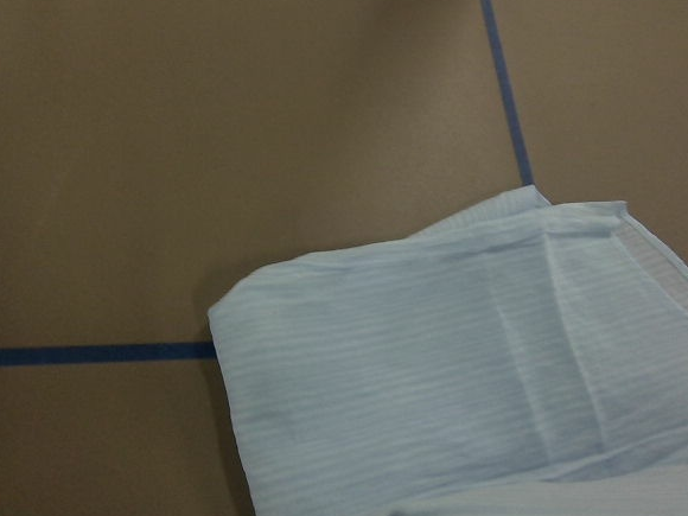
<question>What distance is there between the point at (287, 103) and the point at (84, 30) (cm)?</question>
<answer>Just about 15.3cm.</answer>
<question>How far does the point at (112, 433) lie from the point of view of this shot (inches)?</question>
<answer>Maybe 11.9in.</answer>
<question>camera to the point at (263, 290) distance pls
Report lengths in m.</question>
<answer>The camera is 0.331m from the point at (263, 290).</answer>
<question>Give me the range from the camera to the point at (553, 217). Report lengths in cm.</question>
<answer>Close to 39.3cm.</answer>
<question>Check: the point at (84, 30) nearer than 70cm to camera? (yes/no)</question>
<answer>Yes</answer>
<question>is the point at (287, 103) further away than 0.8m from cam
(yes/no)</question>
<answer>No</answer>
